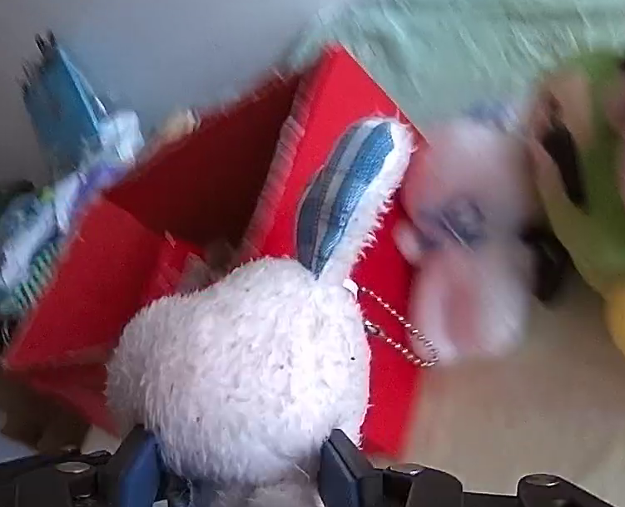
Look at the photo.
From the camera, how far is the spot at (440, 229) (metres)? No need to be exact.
around 0.30 m
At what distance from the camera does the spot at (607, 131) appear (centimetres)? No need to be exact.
around 20 cm
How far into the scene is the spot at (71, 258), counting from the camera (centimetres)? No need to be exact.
around 47 cm
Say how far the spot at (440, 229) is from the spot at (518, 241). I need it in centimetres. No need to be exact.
around 4 cm
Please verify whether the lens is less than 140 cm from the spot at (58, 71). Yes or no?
yes
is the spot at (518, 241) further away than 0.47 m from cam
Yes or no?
no
